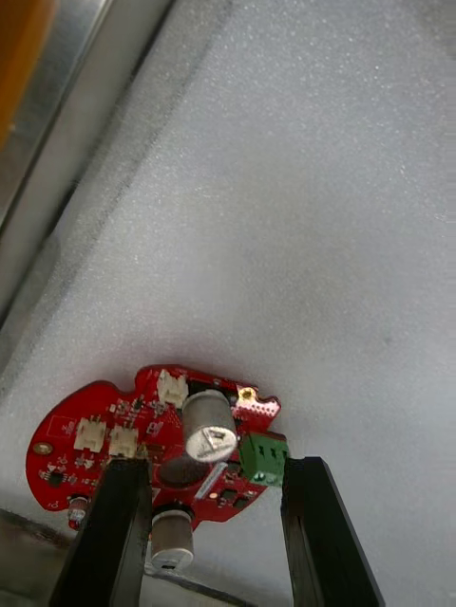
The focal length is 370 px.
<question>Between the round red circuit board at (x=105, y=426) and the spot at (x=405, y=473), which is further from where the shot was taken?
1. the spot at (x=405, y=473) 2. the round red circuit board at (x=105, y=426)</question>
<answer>1.</answer>
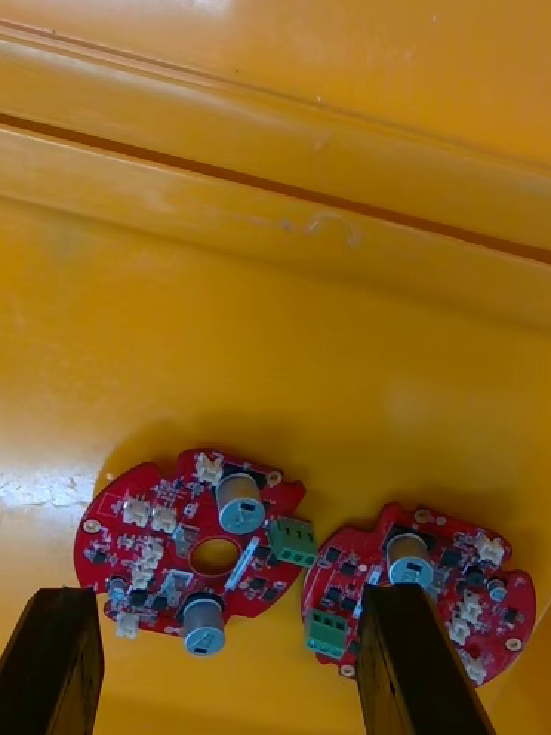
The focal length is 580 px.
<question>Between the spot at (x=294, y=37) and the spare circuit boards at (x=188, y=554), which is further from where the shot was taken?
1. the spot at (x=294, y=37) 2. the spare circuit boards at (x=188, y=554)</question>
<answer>2.</answer>
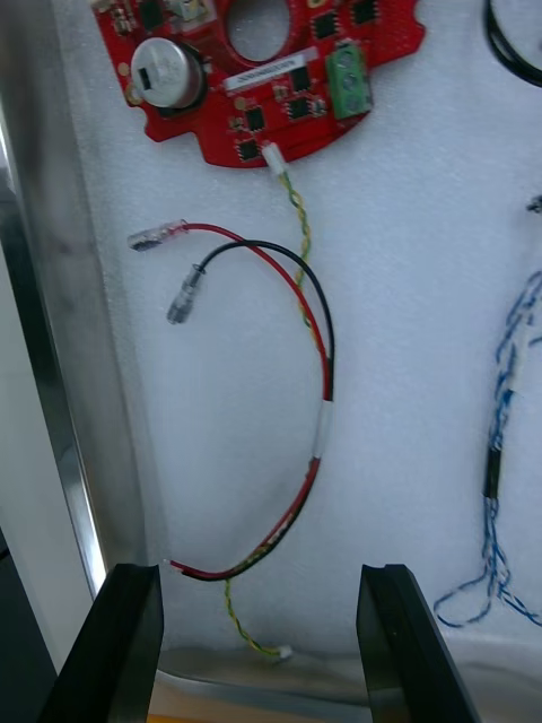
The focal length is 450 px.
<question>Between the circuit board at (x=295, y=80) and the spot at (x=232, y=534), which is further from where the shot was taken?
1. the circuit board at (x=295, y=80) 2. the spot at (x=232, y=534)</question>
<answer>2.</answer>
